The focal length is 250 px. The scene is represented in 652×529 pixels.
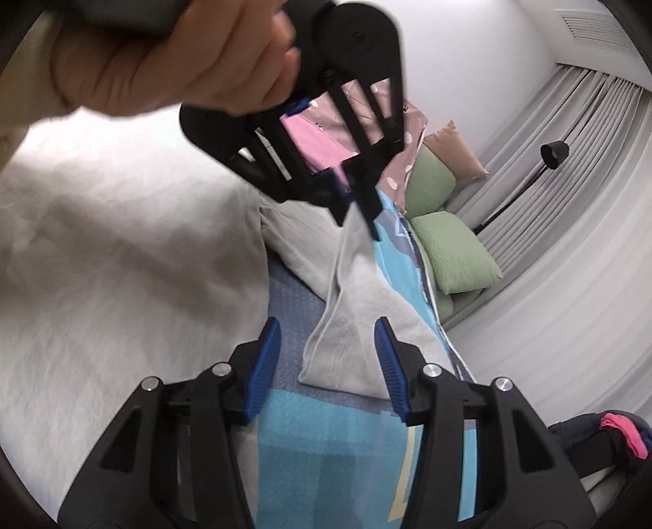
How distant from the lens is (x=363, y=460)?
0.105 meters

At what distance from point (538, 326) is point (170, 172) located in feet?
3.690

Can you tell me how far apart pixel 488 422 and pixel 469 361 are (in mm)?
1062

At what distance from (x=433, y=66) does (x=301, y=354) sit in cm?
160.1

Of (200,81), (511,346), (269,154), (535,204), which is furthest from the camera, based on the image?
(535,204)

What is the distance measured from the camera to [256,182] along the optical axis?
0.462 ft

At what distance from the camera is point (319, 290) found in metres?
0.178

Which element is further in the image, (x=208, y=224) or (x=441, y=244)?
(x=441, y=244)

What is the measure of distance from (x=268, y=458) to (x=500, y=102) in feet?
6.371

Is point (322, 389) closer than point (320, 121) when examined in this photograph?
Yes

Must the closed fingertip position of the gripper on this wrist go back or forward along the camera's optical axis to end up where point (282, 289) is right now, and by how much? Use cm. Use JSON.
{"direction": "forward", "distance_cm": 3.2}

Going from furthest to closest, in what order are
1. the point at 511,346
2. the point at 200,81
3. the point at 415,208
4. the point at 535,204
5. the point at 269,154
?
the point at 415,208 > the point at 535,204 > the point at 511,346 > the point at 269,154 > the point at 200,81

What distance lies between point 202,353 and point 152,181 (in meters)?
0.117

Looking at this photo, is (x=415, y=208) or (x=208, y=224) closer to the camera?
(x=208, y=224)

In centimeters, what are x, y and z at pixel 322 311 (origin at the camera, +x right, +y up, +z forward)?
(-0.3, -3.6, 17.3)

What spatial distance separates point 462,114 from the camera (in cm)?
119.8

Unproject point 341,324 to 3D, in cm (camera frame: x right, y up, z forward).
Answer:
(1.0, -4.3, 16.2)

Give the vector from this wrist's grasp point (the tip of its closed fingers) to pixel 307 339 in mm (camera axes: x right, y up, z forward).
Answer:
(-13, -11, 17)

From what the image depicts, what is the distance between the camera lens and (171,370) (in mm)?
77

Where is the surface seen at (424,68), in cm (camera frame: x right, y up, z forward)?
(56.0, 109.7, 103.7)

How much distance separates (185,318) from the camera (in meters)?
0.098

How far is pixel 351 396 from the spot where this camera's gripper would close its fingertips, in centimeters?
4.8

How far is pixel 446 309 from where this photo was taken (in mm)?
933

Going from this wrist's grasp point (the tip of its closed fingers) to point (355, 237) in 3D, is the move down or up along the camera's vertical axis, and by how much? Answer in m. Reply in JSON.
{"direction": "up", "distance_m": 0.053}

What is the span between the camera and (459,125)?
1238 mm

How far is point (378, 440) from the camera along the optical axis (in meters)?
0.122

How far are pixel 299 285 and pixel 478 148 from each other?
1725mm
